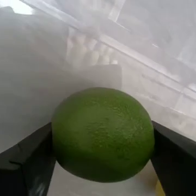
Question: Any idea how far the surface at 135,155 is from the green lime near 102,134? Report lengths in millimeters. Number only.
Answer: 18

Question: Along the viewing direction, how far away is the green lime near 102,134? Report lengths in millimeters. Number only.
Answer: 78

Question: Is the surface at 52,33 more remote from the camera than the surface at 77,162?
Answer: yes

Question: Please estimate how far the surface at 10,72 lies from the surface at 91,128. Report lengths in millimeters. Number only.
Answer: 62

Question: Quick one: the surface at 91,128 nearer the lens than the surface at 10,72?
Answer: yes

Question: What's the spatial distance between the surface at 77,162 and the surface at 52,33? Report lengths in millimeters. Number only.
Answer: 75

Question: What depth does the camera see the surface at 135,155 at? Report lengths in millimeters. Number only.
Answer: 80

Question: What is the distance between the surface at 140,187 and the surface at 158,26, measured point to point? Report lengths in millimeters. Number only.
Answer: 133

